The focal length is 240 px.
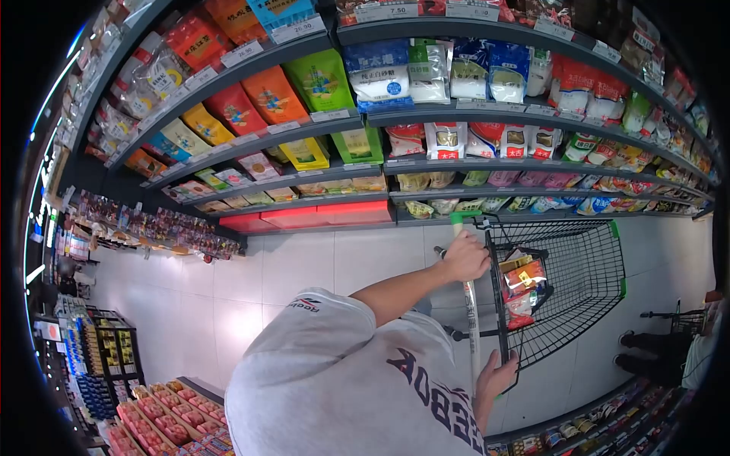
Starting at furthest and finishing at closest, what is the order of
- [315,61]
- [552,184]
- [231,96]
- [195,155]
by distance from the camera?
[552,184]
[195,155]
[231,96]
[315,61]

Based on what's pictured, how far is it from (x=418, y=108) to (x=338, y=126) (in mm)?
222

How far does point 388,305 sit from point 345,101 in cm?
49.7

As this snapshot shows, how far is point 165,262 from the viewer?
73.30 inches

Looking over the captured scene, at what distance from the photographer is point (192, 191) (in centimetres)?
92.5

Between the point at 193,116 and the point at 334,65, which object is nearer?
the point at 334,65

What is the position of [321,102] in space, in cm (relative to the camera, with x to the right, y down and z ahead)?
(-13.6, -35.5, 52.7)

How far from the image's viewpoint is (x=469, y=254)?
50.0 cm

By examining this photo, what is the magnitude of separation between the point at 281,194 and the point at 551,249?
138.0 centimetres

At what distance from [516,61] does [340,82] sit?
1.547ft

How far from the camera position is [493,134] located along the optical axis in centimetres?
71.0

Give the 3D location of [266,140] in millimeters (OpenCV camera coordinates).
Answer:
(-333, -306, 632)

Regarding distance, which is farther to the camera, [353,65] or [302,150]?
[302,150]

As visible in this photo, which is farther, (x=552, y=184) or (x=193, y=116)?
(x=552, y=184)

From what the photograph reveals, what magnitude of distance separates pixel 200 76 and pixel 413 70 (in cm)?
52.1

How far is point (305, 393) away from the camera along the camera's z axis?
0.469 feet

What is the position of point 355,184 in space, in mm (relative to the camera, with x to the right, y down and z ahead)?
(-83, -247, 1057)

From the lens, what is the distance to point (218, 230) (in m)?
1.360

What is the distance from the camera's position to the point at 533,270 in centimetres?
83.7

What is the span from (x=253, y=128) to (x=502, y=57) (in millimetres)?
719

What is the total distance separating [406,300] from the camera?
42.8 cm

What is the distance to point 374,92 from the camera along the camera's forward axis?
1.614ft

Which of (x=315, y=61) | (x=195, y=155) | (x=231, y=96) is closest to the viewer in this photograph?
(x=315, y=61)
